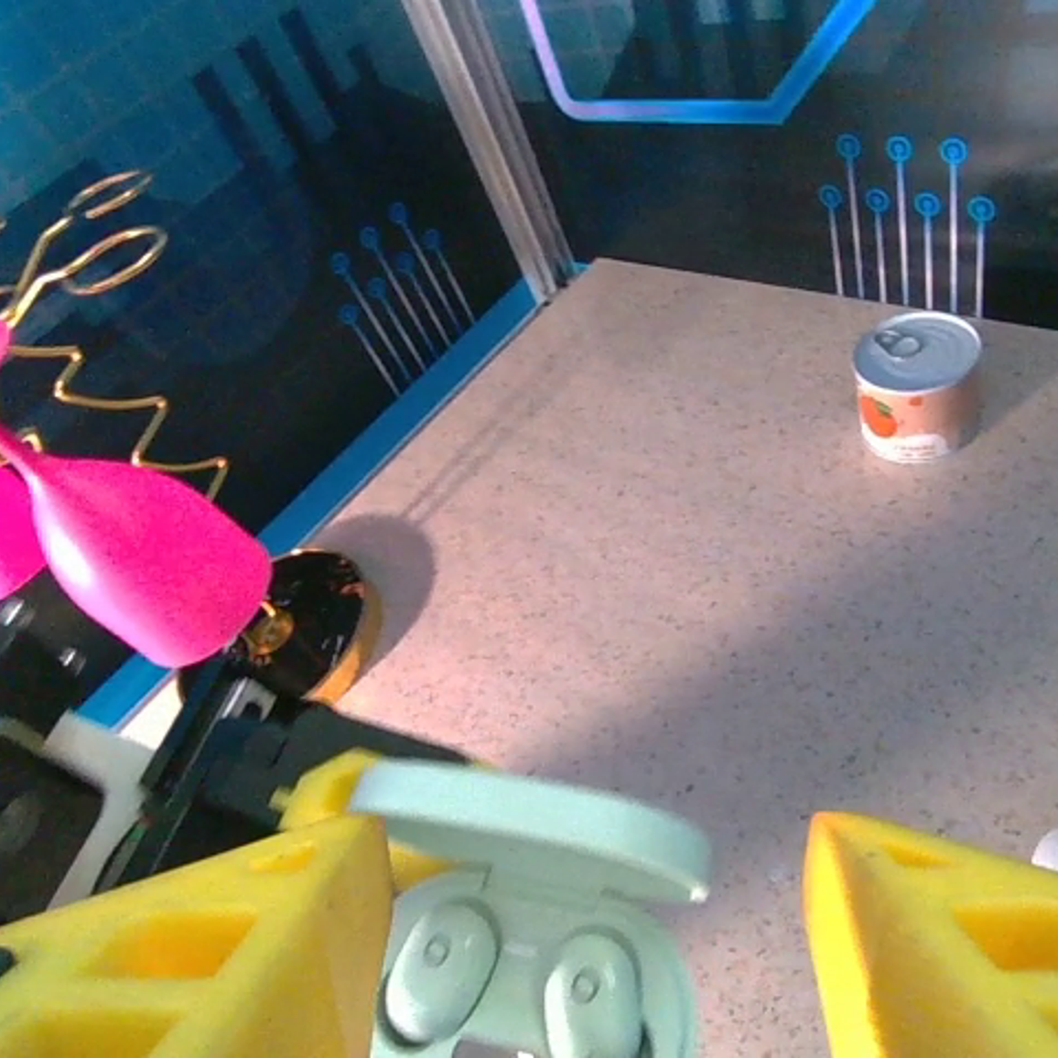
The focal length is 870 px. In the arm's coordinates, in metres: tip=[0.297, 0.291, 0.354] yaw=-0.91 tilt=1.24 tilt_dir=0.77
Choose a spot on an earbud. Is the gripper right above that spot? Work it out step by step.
Earbud: pixel (591, 986)
Going straight down, the gripper lands at: (715, 1015)
Error right in the image ≈ -0.018 m
Error up in the image ≈ 0.004 m
Image right, in the arm's axes = (cos(yaw), sin(yaw)) = (cos(-0.91), sin(-0.91)) = (0.614, -0.790)
Image up, in the arm's axes = (-sin(yaw), cos(yaw)) = (0.790, 0.614)
Move = error right × image right + error up × image up = -0.018 × (0.614, -0.790) + 0.004 × (0.790, 0.614) = (-0.008, 0.017) m
New position = tip + move = (0.297, 0.291) + (-0.008, 0.017) = (0.289, 0.308) m
Length of the move = √((-0.008)² + 0.017²) = 0.019 m
Lined up (within 0.02 m)? 0.019 < 0.02, so yes
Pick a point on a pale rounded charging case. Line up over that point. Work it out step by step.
Pale rounded charging case: pixel (571, 880)
Going straight down, the gripper lands at: (715, 1015)
Error right in the image ≈ -0.021 m
Error up in the image ≈ 0.022 m
Image right, in the arm's axes = (cos(yaw), sin(yaw)) = (cos(-0.91), sin(-0.91)) = (0.614, -0.790)
Image up, in the arm's axes = (-sin(yaw), cos(yaw)) = (0.790, 0.614)
Move = error right × image right + error up × image up = -0.021 × (0.614, -0.790) + 0.022 × (0.790, 0.614) = (0.004, 0.030) m
New position = tip + move = (0.297, 0.291) + (0.004, 0.030) = (0.301, 0.321) m
Length of the move = √(0.004² + 0.030²) = 0.030 m
Lined up to begin with (within 0.02 m)? 0.030 ≥ 0.02, so no
